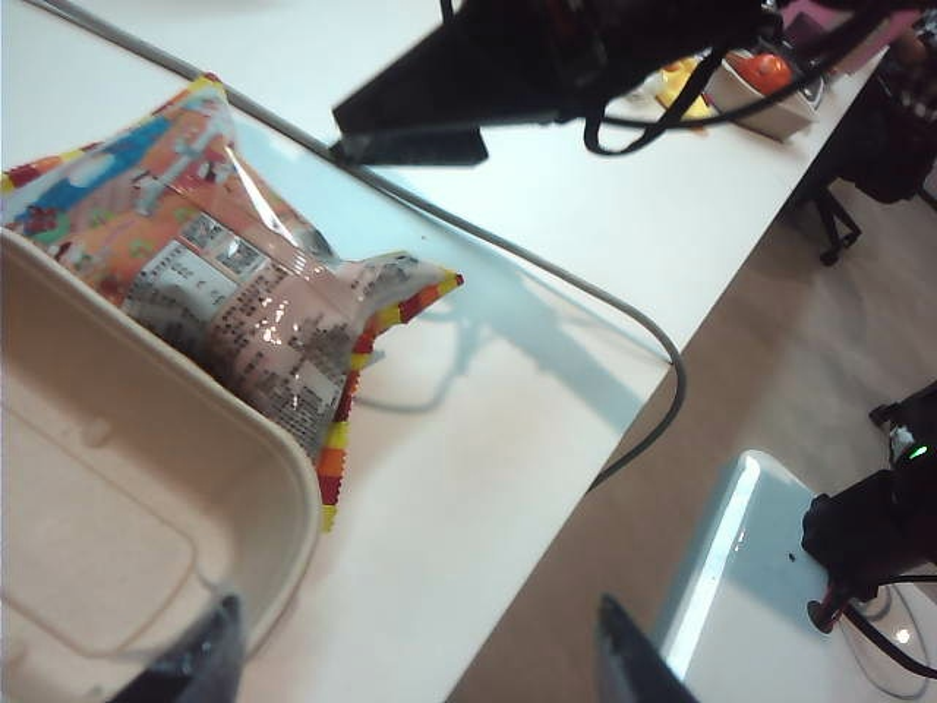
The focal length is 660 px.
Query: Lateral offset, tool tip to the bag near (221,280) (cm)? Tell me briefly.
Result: Probably 8.6cm to the left.
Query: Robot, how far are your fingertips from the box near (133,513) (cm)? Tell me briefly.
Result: My estimate: 19.5cm.
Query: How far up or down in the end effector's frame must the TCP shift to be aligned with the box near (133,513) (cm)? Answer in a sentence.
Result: Shift 9.3cm down.
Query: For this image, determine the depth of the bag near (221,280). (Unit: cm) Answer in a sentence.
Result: That's 24.2cm.
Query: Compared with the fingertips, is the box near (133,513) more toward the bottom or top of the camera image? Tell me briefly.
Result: The box near (133,513) is nearer the top of the camera image than the fingertips.
